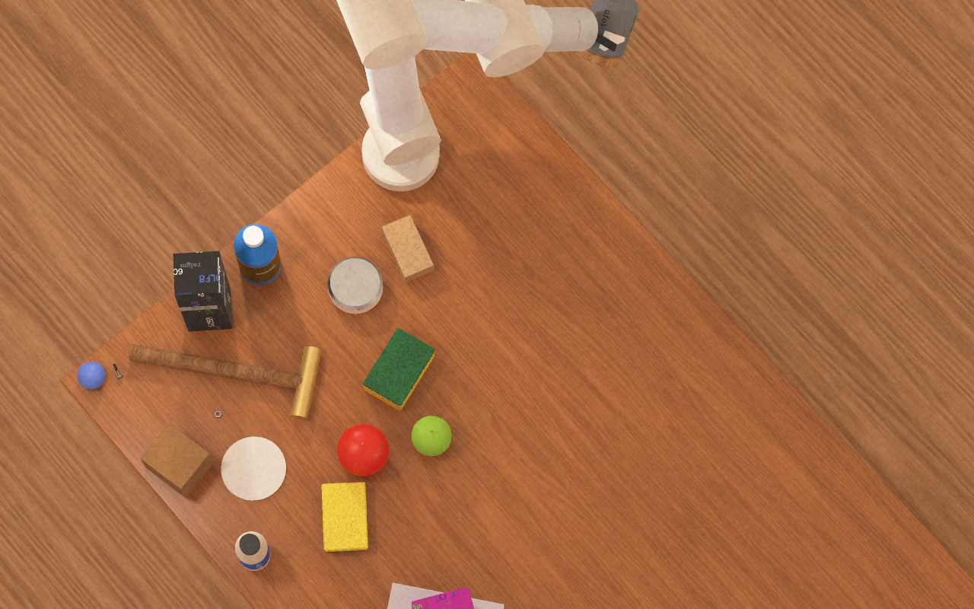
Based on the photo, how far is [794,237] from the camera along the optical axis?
4051mm

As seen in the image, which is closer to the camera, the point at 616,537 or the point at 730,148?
the point at 616,537

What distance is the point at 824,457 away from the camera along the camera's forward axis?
3287mm

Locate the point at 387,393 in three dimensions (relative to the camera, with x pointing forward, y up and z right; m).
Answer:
(3.251, -0.135, -0.151)

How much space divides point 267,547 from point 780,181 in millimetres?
1412

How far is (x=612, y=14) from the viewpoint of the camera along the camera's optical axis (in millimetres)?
3172

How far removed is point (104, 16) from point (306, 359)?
1.158 m

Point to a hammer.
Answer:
(243, 371)

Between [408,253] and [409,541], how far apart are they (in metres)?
0.445

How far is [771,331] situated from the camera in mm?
4000

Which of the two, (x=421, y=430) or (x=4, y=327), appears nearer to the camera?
(x=421, y=430)

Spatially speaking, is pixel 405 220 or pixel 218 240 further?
pixel 218 240

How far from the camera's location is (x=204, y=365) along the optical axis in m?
3.267

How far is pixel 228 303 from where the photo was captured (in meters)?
3.262

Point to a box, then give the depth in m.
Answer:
(407, 248), 3.322 m

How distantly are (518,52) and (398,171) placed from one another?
415 millimetres

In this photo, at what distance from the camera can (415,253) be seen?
3.320m

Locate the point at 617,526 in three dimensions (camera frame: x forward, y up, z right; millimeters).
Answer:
(3248, -337, 198)

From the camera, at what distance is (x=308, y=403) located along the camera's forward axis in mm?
3261
